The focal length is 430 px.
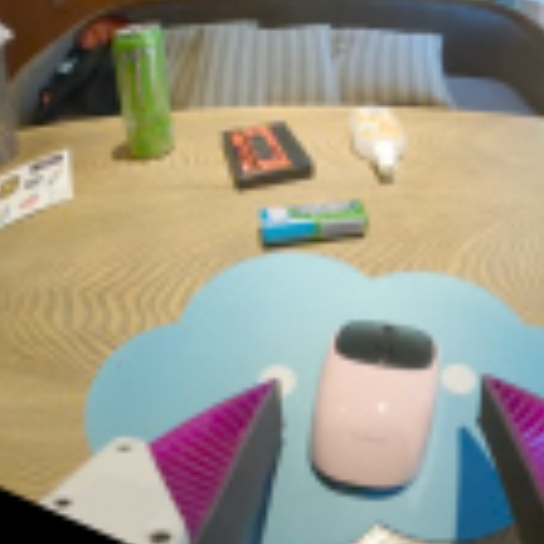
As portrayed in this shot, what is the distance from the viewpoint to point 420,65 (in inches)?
42.57

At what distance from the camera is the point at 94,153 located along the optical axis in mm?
506

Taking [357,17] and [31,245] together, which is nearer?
[31,245]

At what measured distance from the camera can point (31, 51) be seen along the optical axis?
8.391ft

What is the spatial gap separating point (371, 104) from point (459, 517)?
42.32 inches

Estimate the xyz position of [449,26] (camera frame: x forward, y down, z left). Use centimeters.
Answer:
(117.1, -83.0, -56.7)

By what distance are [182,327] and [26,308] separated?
14.6 centimetres

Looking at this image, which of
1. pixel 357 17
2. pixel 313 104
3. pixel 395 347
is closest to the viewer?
pixel 395 347

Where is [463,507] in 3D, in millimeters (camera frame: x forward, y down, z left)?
(168, 118, -84)

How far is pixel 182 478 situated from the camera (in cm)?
9.7

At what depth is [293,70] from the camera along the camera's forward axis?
110.4 centimetres

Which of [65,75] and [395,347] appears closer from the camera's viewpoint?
[395,347]

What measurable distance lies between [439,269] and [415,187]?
0.121m

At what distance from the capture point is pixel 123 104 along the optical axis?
43.7cm

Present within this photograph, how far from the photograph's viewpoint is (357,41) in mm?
1168

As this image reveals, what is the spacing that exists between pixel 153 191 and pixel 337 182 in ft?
0.612

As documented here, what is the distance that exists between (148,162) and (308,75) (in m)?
0.792

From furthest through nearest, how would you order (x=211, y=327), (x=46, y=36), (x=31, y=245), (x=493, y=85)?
(x=46, y=36) → (x=493, y=85) → (x=31, y=245) → (x=211, y=327)

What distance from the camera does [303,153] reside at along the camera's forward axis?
16.56 inches

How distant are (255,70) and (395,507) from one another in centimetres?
116.2

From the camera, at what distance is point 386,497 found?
18.0cm

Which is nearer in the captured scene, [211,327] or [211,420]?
[211,420]

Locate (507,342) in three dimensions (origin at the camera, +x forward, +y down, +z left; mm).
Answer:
(238, 49, -146)
